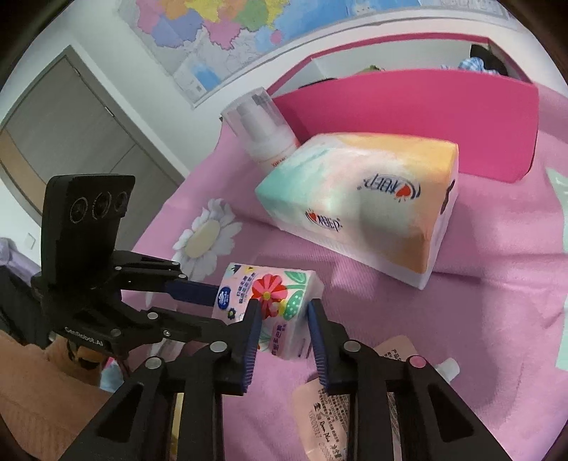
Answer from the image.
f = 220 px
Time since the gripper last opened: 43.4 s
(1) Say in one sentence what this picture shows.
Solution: Black gripper jaws are around a small floral packet on a pink-covered table, with a larger pastel pack, a white container and a pink box nearby.
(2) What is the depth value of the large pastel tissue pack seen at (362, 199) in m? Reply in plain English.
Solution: 0.100 metres from the camera.
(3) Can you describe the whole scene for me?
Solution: A table with a pink flowered cover holds a small floral packet, a bigger pastel pack, a white container, a flat packet with printed text and an open pink box. A black robot arm reaches in from the left, and its dark jaws are at the small packet. A colourful map hangs on the white wall behind.
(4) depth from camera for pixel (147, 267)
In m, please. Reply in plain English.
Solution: Pixel (147, 267) sits about 0.167 metres away.
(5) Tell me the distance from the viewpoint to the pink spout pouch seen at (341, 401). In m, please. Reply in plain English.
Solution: That's 0.086 metres.
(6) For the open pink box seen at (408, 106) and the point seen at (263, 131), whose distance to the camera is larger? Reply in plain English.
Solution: The point seen at (263, 131) lies farther out.
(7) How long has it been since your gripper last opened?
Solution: It has been 43.4 seconds.
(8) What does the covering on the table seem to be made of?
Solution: It looks like smooth plastic or oilcloth.
